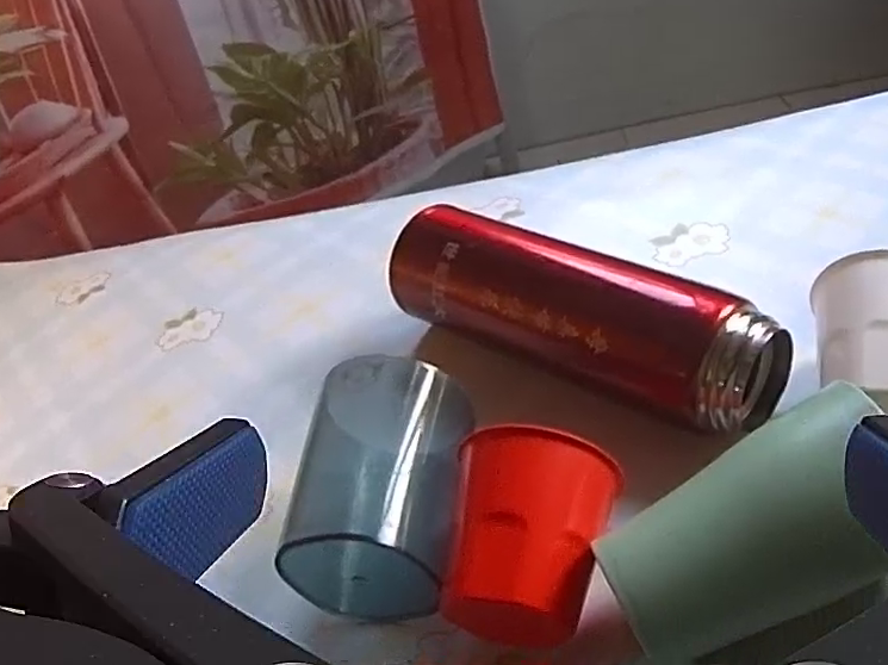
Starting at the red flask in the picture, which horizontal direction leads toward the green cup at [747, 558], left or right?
right
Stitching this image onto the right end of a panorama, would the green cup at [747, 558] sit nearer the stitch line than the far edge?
no
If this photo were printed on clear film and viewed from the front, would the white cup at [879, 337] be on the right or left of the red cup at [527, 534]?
right
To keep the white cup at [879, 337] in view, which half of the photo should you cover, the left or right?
left
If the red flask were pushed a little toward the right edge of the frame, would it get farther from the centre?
yes
